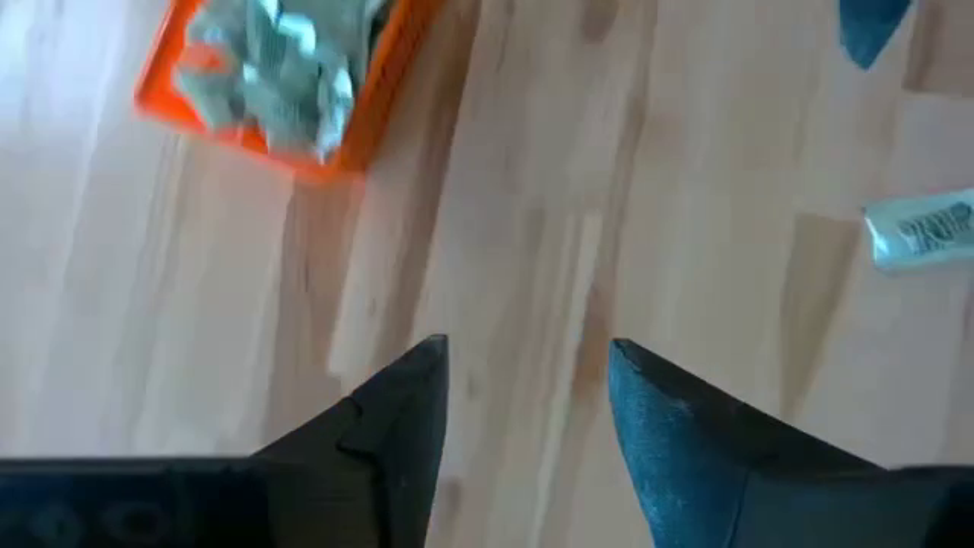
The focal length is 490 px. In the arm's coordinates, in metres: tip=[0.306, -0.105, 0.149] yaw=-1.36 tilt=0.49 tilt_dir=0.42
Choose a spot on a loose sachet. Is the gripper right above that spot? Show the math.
Loose sachet: at (921, 230)
Where the gripper would land: (543, 350)
Error right in the image: about 0.185 m
Error up in the image: about 0.058 m
Image right, in the arm's axes = (cos(yaw), sin(yaw)) = (cos(-1.36), sin(-1.36)) = (0.209, -0.978)
Image up, in the arm's axes = (-sin(yaw), cos(yaw)) = (0.978, 0.209)
Move = error right * image right + error up * image up = 0.185 * (0.209, -0.978) + 0.058 * (0.978, 0.209) = (0.095, -0.169) m
Goal = tip + move = (0.306, -0.105) + (0.095, -0.169) = (0.401, -0.274) m
Length of the move = sqrt(0.095^2 + (-0.169)^2) = 0.194 m
Lined up (within 0.02 m)? 0.194 >= 0.02, so no
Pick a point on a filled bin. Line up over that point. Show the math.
Filled bin: at (289, 76)
Where the gripper would land: (543, 350)
Error right in the image: about -0.117 m
Error up in the image: about 0.129 m
Image right, in the arm's axes = (cos(yaw), sin(yaw)) = (cos(-1.36), sin(-1.36)) = (0.209, -0.978)
Image up, in the arm's axes = (-sin(yaw), cos(yaw)) = (0.978, 0.209)
Move = error right * image right + error up * image up = -0.117 * (0.209, -0.978) + 0.129 * (0.978, 0.209) = (0.102, 0.141) m
Goal = tip + move = (0.306, -0.105) + (0.102, 0.141) = (0.408, 0.036) m
Length of the move = sqrt(0.102^2 + 0.141^2) = 0.174 m
Lined up before the move (within 0.02 m)? 0.174 >= 0.02, so no
